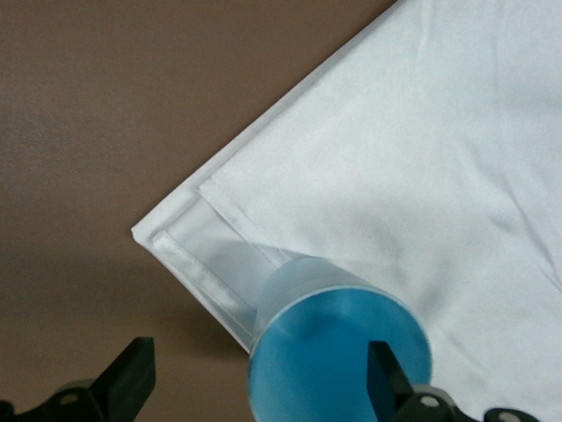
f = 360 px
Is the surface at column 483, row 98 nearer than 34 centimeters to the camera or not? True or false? true
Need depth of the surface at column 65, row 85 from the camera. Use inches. 7.9 inches
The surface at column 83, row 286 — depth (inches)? 8.1 inches
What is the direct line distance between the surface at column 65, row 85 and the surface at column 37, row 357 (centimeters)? 15.3 centimeters
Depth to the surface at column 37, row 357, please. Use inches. 8.1 inches
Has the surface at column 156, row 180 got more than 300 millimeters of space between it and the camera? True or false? false
